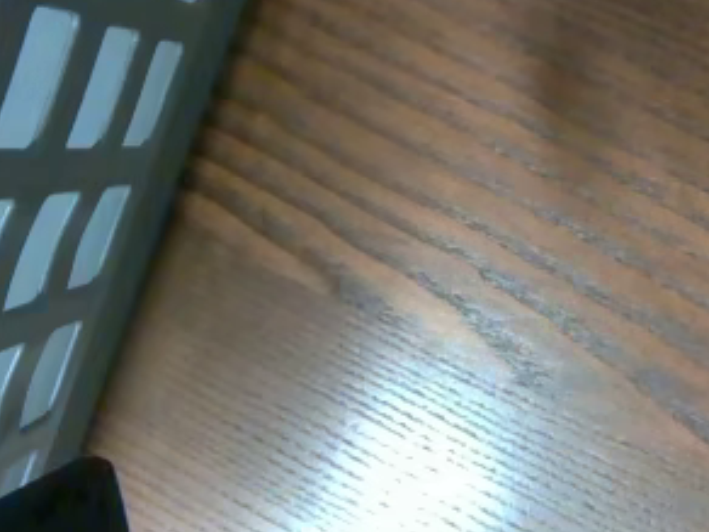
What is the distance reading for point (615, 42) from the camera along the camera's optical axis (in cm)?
20.7

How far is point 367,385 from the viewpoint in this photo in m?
0.240

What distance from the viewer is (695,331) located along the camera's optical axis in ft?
0.682

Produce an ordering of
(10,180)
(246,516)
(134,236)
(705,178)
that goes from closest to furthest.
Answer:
(10,180)
(705,178)
(134,236)
(246,516)

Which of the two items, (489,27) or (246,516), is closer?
(489,27)

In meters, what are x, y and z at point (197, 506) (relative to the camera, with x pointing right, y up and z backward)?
(-0.047, -0.075, -0.262)

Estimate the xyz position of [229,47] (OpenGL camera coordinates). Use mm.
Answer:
(-36, 65, -243)

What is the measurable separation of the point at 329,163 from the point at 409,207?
0.027 metres

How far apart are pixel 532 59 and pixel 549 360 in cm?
8.6

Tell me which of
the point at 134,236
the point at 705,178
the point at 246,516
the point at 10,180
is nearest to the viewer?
the point at 10,180

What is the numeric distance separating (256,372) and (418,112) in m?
0.093

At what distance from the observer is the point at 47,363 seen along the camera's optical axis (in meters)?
0.207

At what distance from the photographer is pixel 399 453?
23.9cm

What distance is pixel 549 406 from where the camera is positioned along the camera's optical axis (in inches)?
8.79

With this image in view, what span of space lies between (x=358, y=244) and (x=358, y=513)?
8.2 cm

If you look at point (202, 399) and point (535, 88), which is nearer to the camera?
point (535, 88)

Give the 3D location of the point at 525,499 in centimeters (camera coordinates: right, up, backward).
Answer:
(5.0, -6.8, -22.8)

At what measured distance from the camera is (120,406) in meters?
0.267

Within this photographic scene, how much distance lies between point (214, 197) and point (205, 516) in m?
0.099

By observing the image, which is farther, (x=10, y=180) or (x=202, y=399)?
(x=202, y=399)

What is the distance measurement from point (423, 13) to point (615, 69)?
0.057m

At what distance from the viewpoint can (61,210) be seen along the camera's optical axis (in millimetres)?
179

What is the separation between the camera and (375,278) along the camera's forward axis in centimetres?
23.6
